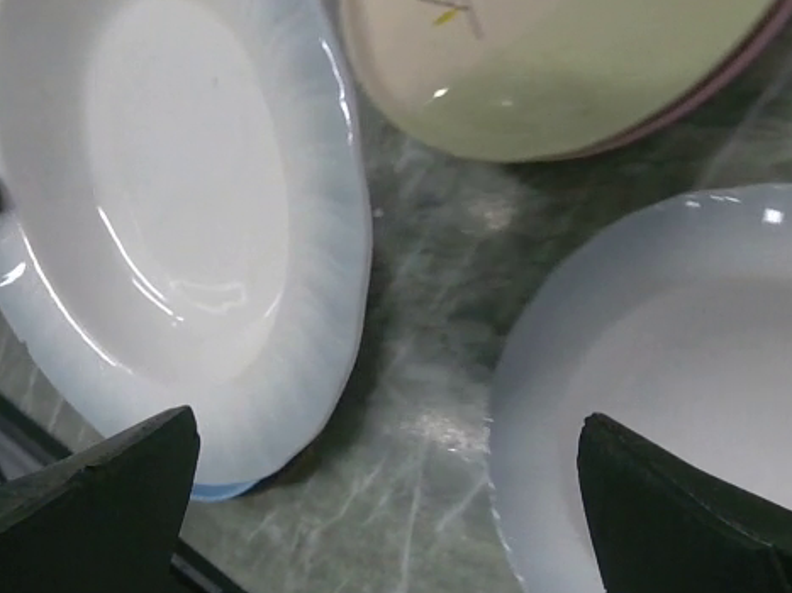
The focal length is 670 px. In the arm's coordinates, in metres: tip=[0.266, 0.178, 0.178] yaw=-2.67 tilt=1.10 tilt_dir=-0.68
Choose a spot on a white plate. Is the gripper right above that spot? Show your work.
White plate: at (150, 92)
Going straight down, the gripper lands at: (646, 411)
Offset right in the image ~ -0.102 m
Offset up in the image ~ 0.107 m
Image right, in the arm's axes = (cos(yaw), sin(yaw)) = (cos(-2.67), sin(-2.67)) = (-0.891, -0.454)
Image up, in the arm's axes = (-sin(yaw), cos(yaw)) = (0.454, -0.891)
Move = offset right * image right + offset up * image up = -0.102 * (-0.891, -0.454) + 0.107 * (0.454, -0.891) = (0.139, -0.049) m
Goal = tip + move = (0.266, 0.178) + (0.139, -0.049) = (0.405, 0.129) m
Distance to move = sqrt(0.139**2 + (-0.049)**2) = 0.147 m
Lined up (within 0.02 m)? 0.147 >= 0.02, so no
